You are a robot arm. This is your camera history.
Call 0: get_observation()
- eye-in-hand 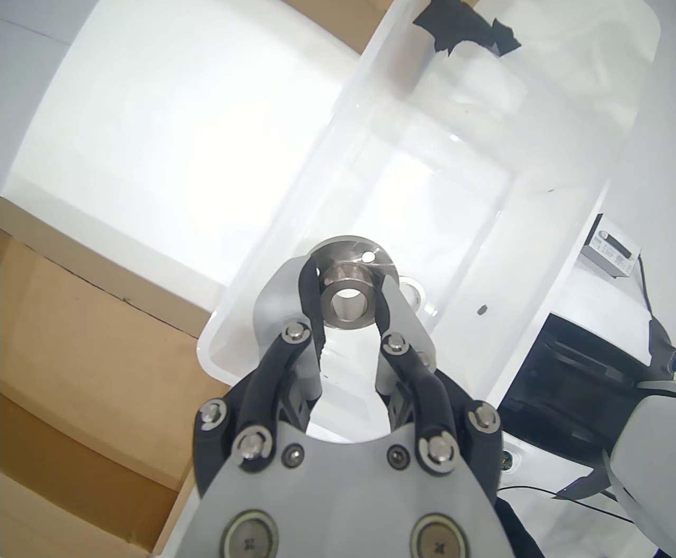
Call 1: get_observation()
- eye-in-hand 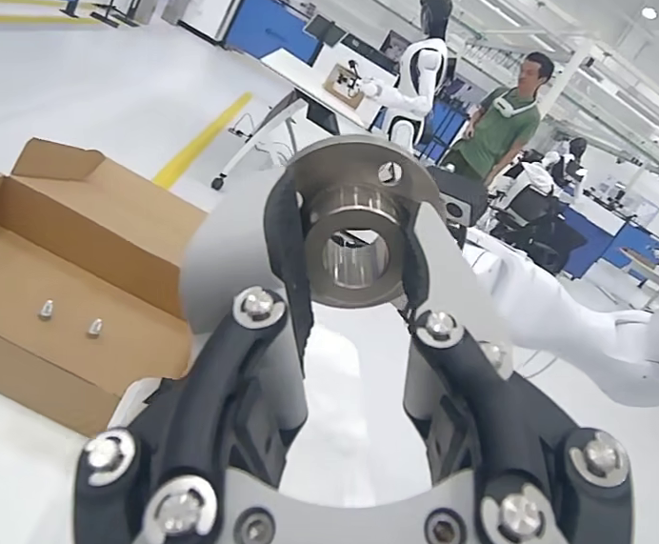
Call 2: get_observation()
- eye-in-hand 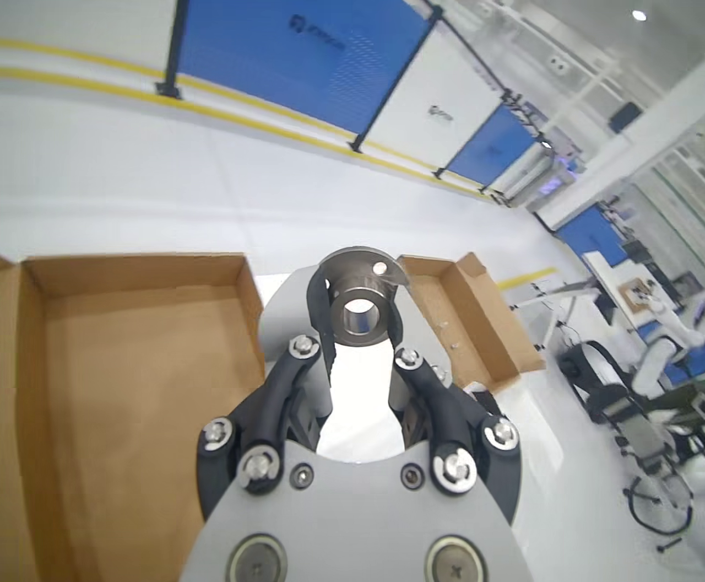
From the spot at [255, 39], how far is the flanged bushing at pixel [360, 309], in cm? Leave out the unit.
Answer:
198.5
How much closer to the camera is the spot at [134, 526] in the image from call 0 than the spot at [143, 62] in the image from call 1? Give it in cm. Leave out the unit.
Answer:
369.6
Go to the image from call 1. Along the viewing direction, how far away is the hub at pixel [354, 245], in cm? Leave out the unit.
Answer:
14.2
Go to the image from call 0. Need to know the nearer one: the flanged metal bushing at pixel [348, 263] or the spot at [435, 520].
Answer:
spot at [435, 520]
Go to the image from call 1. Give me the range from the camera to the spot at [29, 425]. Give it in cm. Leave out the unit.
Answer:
42.1
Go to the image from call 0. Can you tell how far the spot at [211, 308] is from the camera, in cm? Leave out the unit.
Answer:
26.0
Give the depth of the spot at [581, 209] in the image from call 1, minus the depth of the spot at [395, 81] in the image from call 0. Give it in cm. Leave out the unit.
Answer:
484.2
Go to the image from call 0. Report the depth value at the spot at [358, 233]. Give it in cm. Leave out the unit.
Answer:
26.5
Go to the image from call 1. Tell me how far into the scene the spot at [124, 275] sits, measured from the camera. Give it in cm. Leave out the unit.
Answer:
60.2
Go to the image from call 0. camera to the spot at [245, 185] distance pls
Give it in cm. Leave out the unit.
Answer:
25.3
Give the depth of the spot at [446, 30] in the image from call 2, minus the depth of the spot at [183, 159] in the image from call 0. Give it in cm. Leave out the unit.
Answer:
167.9
